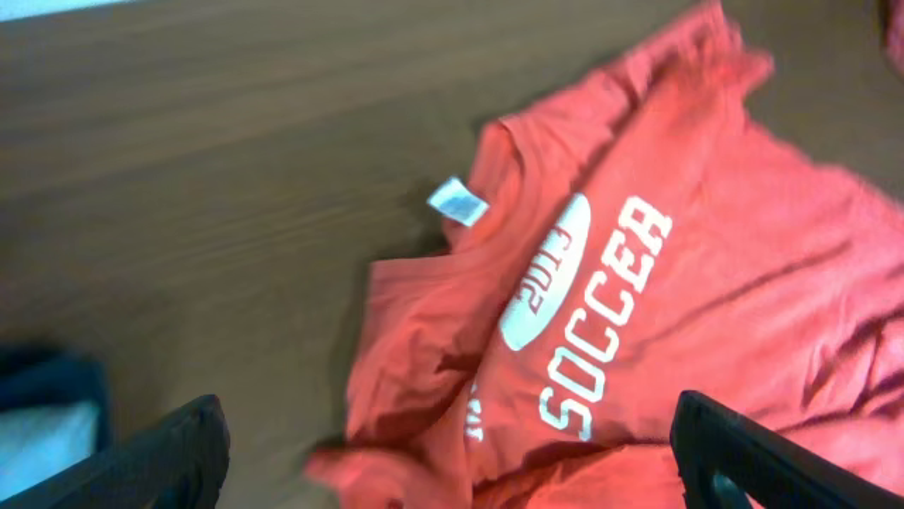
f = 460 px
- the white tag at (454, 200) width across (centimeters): 4.1
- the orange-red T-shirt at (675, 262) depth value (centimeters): 41.9
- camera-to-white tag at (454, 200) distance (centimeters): 37.4
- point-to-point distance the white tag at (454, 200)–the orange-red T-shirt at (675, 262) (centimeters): 21.5
